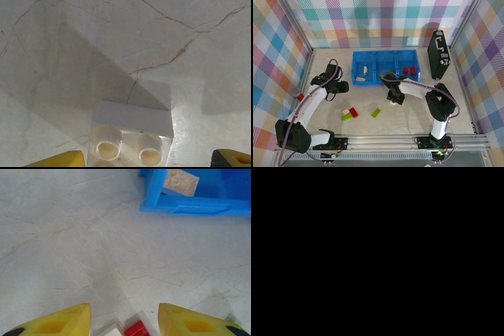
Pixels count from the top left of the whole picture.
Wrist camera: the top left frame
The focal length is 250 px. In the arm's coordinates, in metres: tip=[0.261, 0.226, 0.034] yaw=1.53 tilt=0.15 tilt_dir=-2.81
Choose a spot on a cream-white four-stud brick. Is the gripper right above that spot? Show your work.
Cream-white four-stud brick: at (128, 151)
Going straight down, the gripper lands at: (148, 163)
Error right in the image ~ -0.007 m
Error up in the image ~ 0.004 m
Image right, in the arm's axes = (cos(yaw), sin(yaw)) = (cos(1.53), sin(1.53)) = (0.041, 0.999)
Image up, in the arm's axes = (-sin(yaw), cos(yaw)) = (-0.999, 0.041)
Move = error right * image right + error up * image up = -0.007 * (0.041, 0.999) + 0.004 * (-0.999, 0.041) = (-0.004, -0.007) m
New position = tip + move = (0.261, 0.226) + (-0.004, -0.007) = (0.257, 0.219) m
Distance to move = sqrt((-0.004)**2 + (-0.007)**2) = 0.008 m
Lined up (within 0.02 m)? 0.008 < 0.02, so yes
